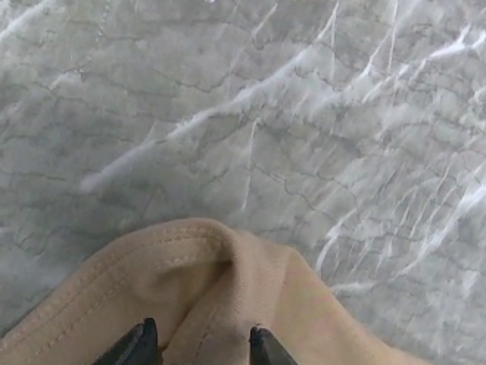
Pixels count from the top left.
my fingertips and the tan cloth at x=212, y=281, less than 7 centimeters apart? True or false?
true
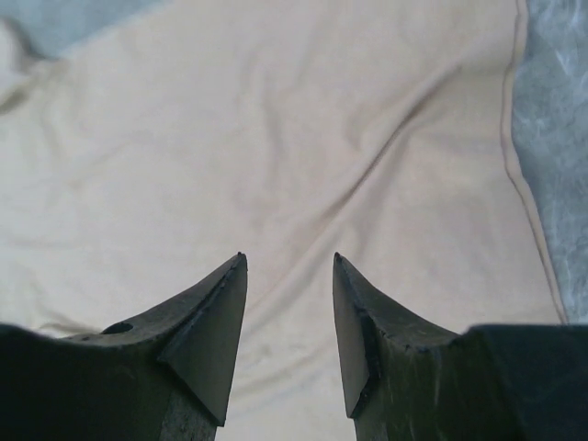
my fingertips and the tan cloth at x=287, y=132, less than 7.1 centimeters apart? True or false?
false
